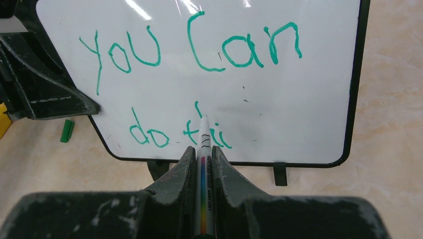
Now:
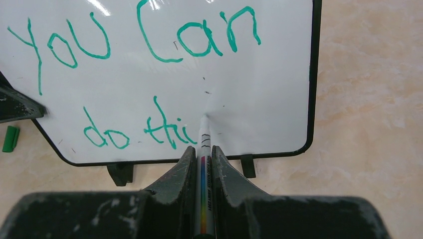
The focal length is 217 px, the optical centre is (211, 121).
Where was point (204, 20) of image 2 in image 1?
[249, 34]
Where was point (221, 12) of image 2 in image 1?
[265, 27]
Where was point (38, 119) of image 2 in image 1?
[93, 115]
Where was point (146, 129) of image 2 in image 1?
[185, 131]
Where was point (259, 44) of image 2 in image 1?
[300, 57]
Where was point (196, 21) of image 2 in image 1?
[241, 34]
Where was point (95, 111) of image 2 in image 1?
[141, 112]
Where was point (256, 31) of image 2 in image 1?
[298, 45]
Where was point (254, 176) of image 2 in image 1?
[285, 184]
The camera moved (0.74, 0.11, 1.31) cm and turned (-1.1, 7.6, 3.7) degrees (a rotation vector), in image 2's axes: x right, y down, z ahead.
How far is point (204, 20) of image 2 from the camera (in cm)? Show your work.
Match in image 1: (249, 34)
Lens distortion: small
With the camera's turn undone = (249, 34) rotated by (1.1, -7.6, -3.7) degrees = (214, 29)
Disparity in x = 214 − 204 = 10 px
Pixels from centre = 214 − 211 = 3 px
Depth = (focal length × move right − pixels from centre × move ahead) ÷ disparity = (217 × 0.74 − 3 × 1.31) ÷ 10 = (160.58 − 3.93) ÷ 10 = 156.65 ÷ 10 = 15.7 cm
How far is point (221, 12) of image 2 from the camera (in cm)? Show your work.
Match in image 1: (265, 27)
Lens distortion: small
With the camera's turn undone = (265, 27) rotated by (1.1, -7.6, -3.7) degrees = (229, 22)
Disparity in y = 22 − 12 = 10 px
Pixels from centre = 22 − 121 = -99 px
Depth = (focal length × move down − pixels from centre × move ahead) ÷ disparity = (217 × 0.11 − (-99) × 1.31) ÷ 10 = (23.87 − (-129.69)) ÷ 10 = 153.56 ÷ 10 = 15.4 cm
